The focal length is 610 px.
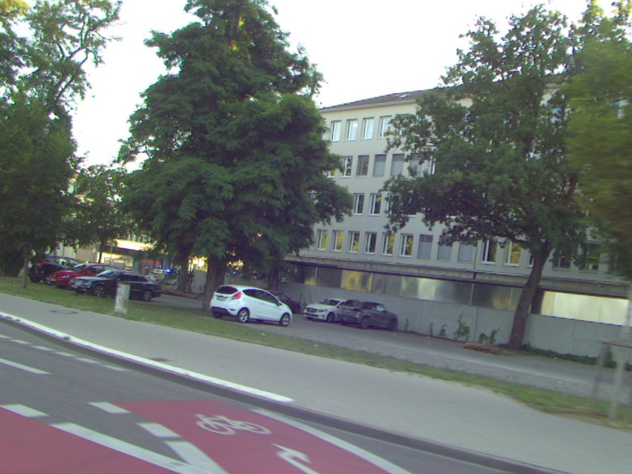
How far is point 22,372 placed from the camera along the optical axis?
8.18 metres

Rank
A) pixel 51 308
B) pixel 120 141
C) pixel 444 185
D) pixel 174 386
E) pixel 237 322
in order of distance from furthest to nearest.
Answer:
pixel 120 141, pixel 444 185, pixel 237 322, pixel 51 308, pixel 174 386

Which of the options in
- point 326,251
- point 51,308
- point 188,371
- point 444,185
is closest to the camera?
point 188,371

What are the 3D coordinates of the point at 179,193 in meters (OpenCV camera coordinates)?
(-5.66, -1.69, 25.46)

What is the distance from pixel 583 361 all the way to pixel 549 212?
7.34 m

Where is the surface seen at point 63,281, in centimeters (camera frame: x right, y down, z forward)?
(-1316, 228, 3173)

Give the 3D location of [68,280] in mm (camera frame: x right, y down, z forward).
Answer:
(-12964, 2215, 31823)

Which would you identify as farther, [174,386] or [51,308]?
[51,308]

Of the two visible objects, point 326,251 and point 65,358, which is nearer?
point 65,358

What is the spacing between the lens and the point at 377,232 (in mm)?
51527

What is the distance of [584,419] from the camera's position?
31.6 feet

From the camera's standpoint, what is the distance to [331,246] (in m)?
54.6

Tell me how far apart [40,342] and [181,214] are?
12.7 meters

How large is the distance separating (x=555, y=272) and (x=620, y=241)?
3308cm

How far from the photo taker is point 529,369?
71.8 ft

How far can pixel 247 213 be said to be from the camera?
85.4 ft

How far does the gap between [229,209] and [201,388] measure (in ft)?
55.6

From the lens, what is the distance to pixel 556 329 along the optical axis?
3153 centimetres

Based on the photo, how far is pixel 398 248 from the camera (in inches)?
1967

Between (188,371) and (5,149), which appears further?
(5,149)

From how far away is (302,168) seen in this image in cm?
2658

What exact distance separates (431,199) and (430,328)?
27.6ft

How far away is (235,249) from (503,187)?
1216cm
